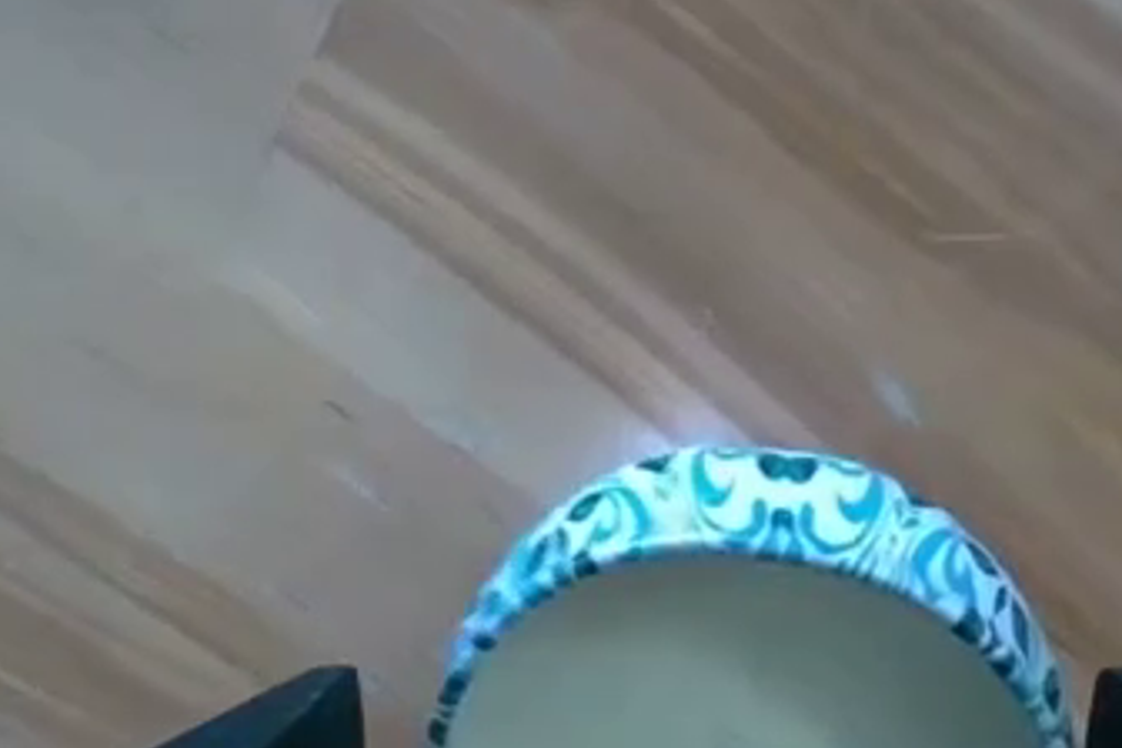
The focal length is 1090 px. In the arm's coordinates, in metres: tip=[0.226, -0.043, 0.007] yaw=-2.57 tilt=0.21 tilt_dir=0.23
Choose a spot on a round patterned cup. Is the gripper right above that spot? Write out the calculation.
Round patterned cup: at (769, 505)
Spot straight below the gripper: (752, 707)
Offset right in the image: about 0.002 m
Offset up in the image: about 0.023 m
Image right, in the arm's axes = (cos(yaw), sin(yaw)) = (cos(-2.57), sin(-2.57)) = (-0.841, -0.541)
Image up, in the arm's axes = (-sin(yaw), cos(yaw)) = (0.541, -0.841)
Move = offset right * image right + offset up * image up = 0.002 * (-0.841, -0.541) + 0.023 * (0.541, -0.841) = (0.011, -0.020) m
Target = tip + move = (0.226, -0.043) + (0.011, -0.020) = (0.237, -0.063) m
Distance to move = sqrt(0.011^2 + (-0.020)^2) = 0.023 m
Lined up (within 0.02 m)? 0.023 >= 0.02, so no
